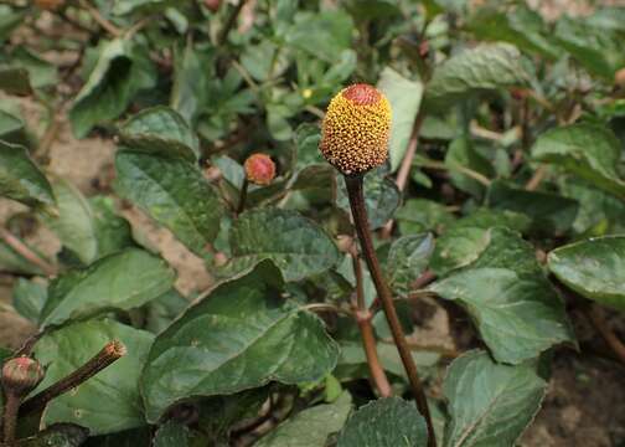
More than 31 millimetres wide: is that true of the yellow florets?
No
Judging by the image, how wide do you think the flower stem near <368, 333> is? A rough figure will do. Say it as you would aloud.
Three millimetres
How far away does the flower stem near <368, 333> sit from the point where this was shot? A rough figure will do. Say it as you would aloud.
Three hundred eighty millimetres
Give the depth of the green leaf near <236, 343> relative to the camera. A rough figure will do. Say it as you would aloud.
Three hundred fifty-eight millimetres
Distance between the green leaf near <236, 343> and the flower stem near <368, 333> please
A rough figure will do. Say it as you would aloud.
Forty-three millimetres
